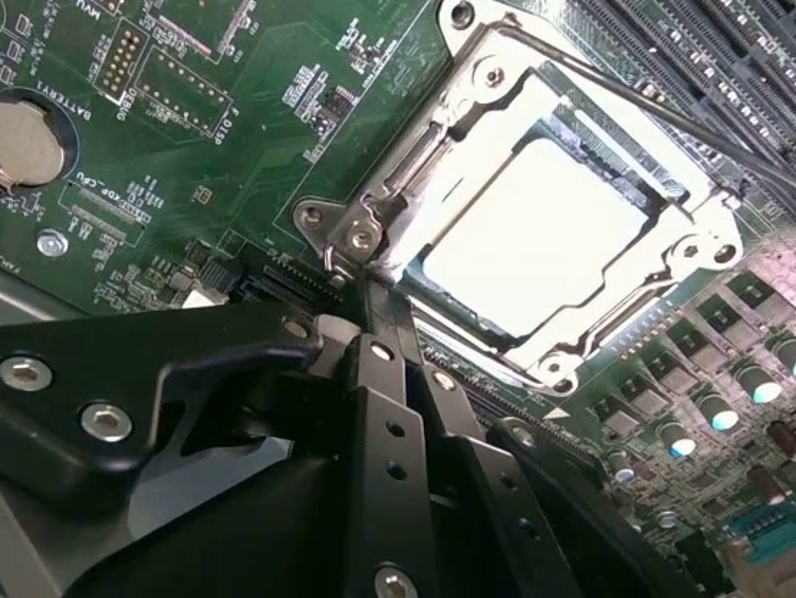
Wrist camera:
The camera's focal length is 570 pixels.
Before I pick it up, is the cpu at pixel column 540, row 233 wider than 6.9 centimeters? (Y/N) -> N.
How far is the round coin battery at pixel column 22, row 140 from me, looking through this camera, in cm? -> 13.2 centimeters.
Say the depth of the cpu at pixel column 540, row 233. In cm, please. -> 14.2 centimeters.
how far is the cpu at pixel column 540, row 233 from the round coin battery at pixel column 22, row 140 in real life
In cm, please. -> 12.7 centimeters.
